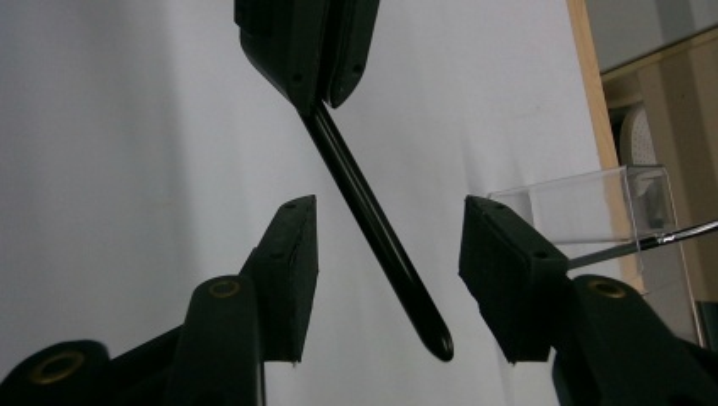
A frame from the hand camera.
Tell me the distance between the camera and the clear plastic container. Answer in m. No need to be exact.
0.23
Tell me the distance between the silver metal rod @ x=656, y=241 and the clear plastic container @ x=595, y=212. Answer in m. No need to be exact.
0.05
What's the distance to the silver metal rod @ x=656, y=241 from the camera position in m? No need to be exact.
0.24
